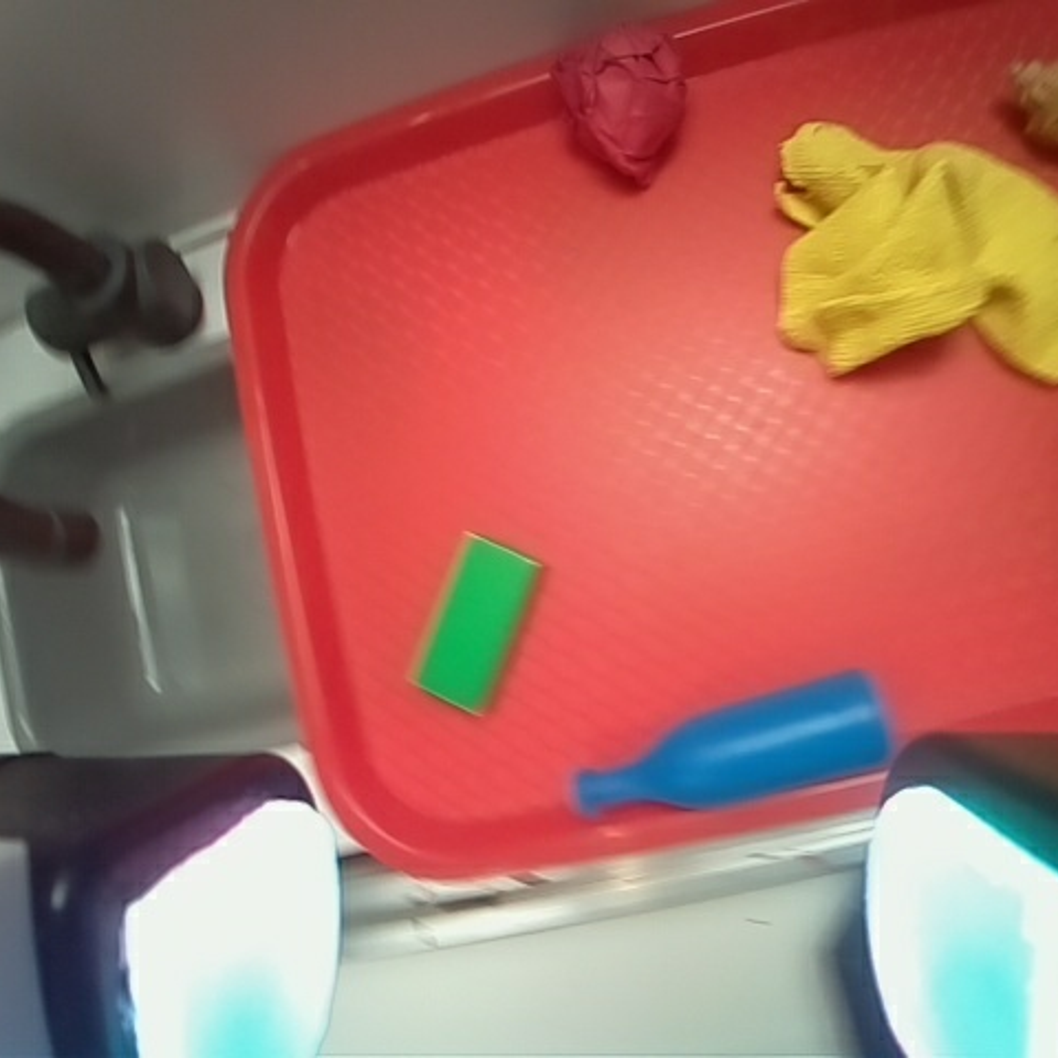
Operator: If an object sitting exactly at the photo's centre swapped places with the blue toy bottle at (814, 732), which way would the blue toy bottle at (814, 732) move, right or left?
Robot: left
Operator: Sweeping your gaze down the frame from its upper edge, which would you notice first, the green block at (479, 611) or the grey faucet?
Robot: the grey faucet
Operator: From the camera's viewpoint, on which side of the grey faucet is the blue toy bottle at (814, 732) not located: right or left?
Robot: left
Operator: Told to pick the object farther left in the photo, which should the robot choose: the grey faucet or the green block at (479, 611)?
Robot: the grey faucet
